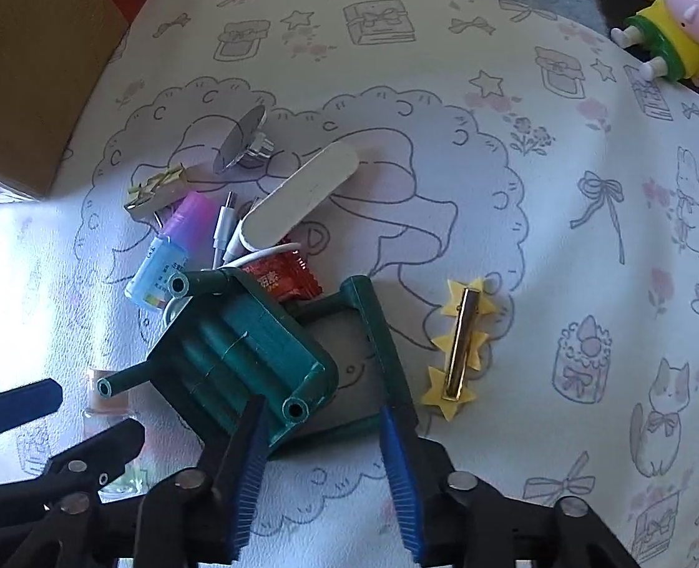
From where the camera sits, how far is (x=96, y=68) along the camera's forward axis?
0.187m

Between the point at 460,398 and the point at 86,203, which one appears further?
the point at 86,203

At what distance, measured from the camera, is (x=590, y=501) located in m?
0.138

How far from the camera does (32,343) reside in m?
0.166

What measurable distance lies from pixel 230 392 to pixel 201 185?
3.96 inches

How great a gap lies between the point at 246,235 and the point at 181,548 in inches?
4.51

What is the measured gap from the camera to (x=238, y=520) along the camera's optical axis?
0.068m

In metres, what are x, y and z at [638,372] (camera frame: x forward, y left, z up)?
(0.148, -0.145, -0.041)

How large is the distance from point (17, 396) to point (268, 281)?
0.130 meters

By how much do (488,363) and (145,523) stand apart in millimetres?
137

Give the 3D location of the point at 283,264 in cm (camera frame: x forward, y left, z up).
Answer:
(15.1, 2.6, 0.8)

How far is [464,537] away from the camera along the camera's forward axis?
0.060 m

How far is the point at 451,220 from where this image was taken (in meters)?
0.163

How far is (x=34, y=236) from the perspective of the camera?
17.8cm

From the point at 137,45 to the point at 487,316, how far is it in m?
0.272

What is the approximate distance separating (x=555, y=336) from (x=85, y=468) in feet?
0.623

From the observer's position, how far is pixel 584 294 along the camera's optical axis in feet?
0.505

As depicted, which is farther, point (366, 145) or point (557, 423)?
point (366, 145)

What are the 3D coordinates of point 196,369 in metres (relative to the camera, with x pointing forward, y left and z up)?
(0.144, 0.062, -0.034)

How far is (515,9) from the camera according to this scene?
185 millimetres
